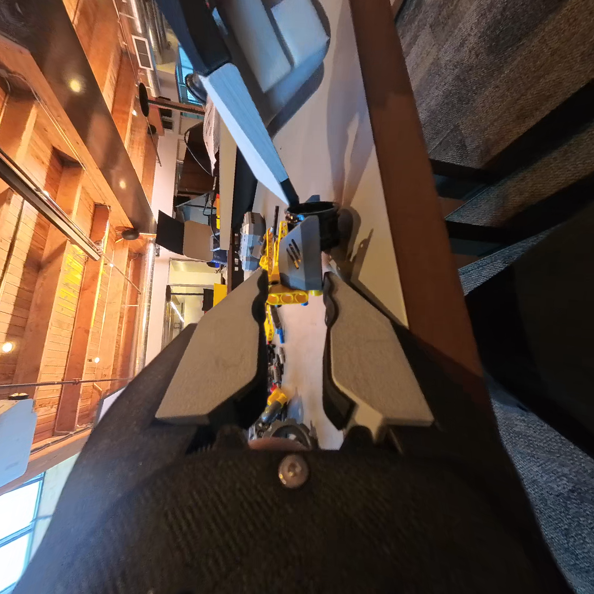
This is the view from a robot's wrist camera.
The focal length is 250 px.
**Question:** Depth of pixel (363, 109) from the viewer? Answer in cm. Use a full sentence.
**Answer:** Looking through the camera, pixel (363, 109) is about 12.6 cm away.

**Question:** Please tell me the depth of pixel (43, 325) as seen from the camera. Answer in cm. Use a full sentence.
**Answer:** From the viewpoint of this photo, pixel (43, 325) is 371.6 cm away.

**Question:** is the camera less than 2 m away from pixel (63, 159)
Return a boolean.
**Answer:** False

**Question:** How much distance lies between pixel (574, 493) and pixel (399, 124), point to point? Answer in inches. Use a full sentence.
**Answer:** distance from pixel (574, 493) to pixel (399, 124) is roughly 32.5 in

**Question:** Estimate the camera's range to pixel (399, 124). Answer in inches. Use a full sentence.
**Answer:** Pixel (399, 124) appears at a camera distance of 4.9 in.

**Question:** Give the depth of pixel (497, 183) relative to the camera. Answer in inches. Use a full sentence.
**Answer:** The range from the camera to pixel (497, 183) is 28.0 in.

